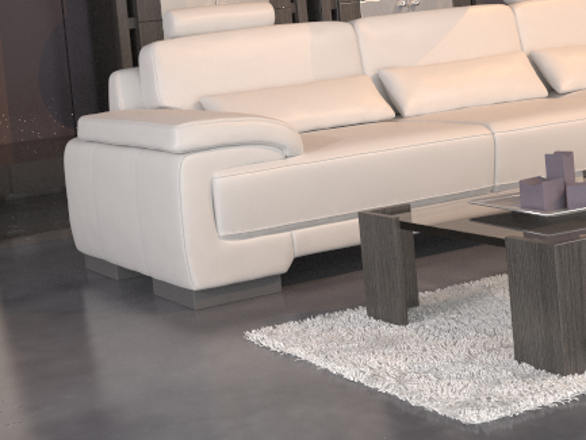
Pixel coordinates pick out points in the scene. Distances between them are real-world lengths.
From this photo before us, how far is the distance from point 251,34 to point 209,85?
259 millimetres

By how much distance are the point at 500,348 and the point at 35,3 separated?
12.6 feet

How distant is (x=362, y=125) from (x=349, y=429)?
1907 millimetres

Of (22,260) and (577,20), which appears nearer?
(22,260)

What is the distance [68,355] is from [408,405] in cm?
97

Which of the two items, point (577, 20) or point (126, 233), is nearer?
point (126, 233)

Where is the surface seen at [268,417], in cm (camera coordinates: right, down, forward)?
(-5, 39, 245)

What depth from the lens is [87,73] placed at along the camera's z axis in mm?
6048

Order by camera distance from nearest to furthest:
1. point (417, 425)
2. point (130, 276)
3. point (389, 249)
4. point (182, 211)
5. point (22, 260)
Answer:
1. point (417, 425)
2. point (389, 249)
3. point (182, 211)
4. point (130, 276)
5. point (22, 260)

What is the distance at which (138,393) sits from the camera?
2667 mm

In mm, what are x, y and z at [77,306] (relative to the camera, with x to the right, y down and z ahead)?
(-637, 257, 3547)

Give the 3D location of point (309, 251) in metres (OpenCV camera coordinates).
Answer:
(0.04, 0.09, 3.52)

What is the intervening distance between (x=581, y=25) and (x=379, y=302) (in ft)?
7.35

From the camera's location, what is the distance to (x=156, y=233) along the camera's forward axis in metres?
3.45

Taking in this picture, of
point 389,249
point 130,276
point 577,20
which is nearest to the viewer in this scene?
point 389,249

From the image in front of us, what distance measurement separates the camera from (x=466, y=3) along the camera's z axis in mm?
6726

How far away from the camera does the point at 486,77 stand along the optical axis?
4.45m

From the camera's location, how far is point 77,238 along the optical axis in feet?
13.3

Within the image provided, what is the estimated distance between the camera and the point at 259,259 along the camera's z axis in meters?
3.43

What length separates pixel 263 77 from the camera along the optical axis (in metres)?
4.12

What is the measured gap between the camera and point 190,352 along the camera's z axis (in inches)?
116

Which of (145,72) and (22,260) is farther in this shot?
(22,260)

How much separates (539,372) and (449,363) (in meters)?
0.19
